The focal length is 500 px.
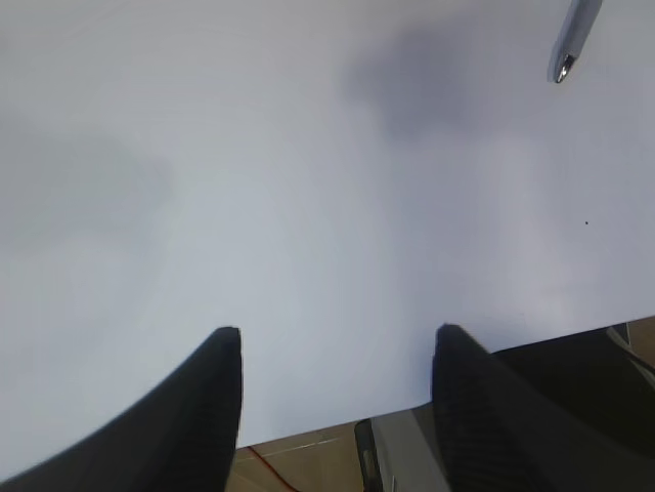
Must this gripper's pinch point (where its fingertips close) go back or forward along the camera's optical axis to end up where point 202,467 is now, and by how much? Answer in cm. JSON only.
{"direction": "back", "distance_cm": 3.1}

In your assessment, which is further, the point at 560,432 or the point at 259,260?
the point at 259,260

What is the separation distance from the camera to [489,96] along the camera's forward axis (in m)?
0.318

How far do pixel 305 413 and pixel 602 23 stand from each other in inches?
12.25

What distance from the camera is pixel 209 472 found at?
9.4cm

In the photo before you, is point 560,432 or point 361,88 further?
point 361,88

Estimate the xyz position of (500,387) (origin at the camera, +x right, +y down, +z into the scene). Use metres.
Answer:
(0.030, 0.028, 0.088)

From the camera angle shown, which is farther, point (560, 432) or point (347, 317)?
point (347, 317)

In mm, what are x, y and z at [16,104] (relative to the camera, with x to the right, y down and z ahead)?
(-190, -76, 310)

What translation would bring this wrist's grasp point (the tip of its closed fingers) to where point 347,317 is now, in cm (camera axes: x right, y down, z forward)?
(1.1, 2.5, 20.5)

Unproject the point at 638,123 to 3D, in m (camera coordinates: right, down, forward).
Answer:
(0.197, -0.067, 0.323)

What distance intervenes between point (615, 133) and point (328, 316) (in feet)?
0.711

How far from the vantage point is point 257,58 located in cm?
31.2

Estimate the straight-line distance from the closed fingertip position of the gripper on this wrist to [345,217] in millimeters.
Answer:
205

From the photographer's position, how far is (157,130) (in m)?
0.314

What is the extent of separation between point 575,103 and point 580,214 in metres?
0.071

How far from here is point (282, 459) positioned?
111.0cm

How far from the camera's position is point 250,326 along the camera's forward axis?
0.325m

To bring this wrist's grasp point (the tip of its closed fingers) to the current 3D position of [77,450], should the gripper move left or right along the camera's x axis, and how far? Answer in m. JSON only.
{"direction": "left", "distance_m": 0.038}

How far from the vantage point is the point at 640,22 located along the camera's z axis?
318 millimetres

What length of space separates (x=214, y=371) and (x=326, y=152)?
23.5cm

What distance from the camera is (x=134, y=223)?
318 millimetres

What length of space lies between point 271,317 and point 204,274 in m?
0.051

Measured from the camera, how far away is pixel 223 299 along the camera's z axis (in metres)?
0.323

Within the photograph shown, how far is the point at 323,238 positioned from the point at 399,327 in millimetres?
76
